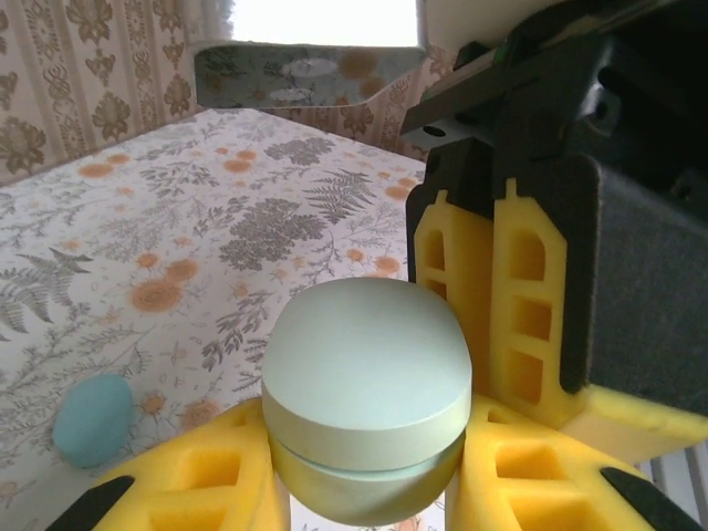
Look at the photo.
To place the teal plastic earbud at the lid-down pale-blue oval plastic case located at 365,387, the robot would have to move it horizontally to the right in the image.
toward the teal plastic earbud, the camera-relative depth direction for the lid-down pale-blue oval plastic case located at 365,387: farther
